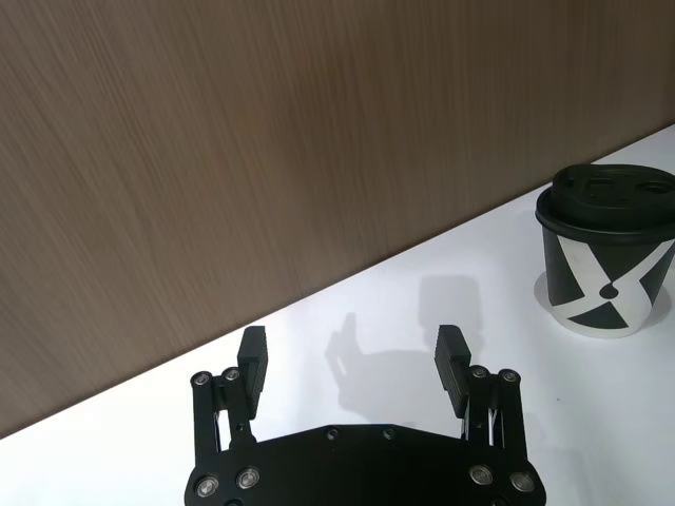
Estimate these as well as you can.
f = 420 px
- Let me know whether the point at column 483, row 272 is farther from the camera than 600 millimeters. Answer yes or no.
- No.
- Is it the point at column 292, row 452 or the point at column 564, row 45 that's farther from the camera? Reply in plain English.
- Farther: the point at column 564, row 45
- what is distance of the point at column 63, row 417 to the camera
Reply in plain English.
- I'd say 344 millimeters.
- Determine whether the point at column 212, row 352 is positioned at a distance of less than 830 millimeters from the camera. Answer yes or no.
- Yes.
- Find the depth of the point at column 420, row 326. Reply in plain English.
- Roughly 345 millimeters.
